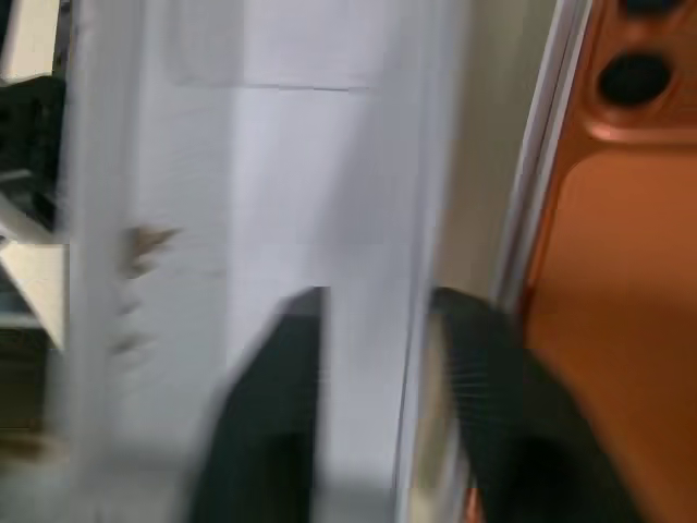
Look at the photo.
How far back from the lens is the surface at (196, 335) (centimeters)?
13.1 cm
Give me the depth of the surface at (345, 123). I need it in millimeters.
125 mm
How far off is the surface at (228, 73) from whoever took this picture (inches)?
5.3 in
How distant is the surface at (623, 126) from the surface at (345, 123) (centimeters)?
7.1 cm
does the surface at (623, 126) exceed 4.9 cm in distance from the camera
yes
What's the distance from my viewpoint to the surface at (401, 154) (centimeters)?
11.8 cm
